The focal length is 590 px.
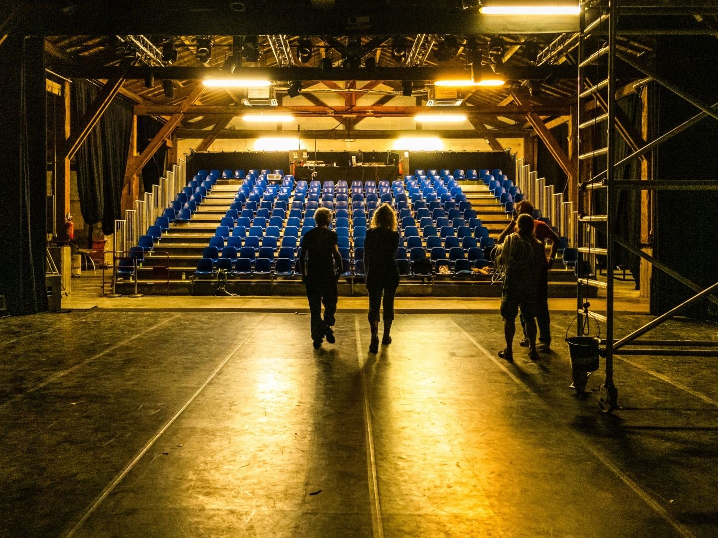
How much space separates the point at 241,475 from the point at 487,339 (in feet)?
16.2

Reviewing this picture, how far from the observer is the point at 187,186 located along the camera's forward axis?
20048 millimetres

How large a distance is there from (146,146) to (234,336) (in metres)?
15.0

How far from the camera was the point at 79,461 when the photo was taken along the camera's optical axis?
310 cm

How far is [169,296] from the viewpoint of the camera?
41.2 feet

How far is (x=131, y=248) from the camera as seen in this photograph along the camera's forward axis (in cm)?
1366

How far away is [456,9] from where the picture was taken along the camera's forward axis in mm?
8787

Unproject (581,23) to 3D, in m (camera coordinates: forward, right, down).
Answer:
(4.80, 1.77, -1.96)

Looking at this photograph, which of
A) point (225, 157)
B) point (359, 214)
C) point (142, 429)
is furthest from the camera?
point (225, 157)

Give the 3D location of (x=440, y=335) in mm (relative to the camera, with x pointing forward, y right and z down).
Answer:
(7686, 1048, 855)

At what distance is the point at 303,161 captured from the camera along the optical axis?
2282 cm

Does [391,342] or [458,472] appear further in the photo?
[391,342]

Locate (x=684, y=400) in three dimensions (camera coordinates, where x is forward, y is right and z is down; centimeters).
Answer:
(462, 247, 100)

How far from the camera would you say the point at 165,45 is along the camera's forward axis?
13.0m

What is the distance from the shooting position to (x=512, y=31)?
8738 mm

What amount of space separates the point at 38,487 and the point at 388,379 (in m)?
2.97

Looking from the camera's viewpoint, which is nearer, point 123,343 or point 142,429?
point 142,429

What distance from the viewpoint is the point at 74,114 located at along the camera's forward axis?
50.3 ft

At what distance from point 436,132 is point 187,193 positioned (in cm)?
1053

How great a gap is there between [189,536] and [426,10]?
8355 mm

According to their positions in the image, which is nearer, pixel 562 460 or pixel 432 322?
pixel 562 460

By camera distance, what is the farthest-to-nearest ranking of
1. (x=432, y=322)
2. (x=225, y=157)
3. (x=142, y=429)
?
(x=225, y=157)
(x=432, y=322)
(x=142, y=429)

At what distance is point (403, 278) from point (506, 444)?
9.61 metres
